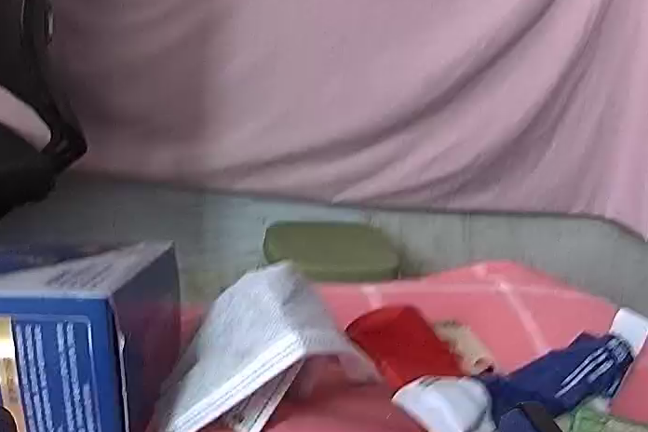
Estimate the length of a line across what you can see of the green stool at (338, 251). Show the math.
Real span ≈ 23.7 cm
Opposite edges: (263, 251), (397, 251)
Span in the image = 397 - 263 = 134 px
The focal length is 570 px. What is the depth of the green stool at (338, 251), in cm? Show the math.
Depth = focal length × real span / span in the image = 570 × 23.7 / 134 = 100.8 cm
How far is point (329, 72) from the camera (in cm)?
100.2
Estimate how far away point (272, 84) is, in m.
1.012
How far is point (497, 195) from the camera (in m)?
1.098
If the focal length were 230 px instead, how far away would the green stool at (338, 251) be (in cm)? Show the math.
Depth = focal length × real span / span in the image = 230 × 23.7 / 134 = 40.7 cm
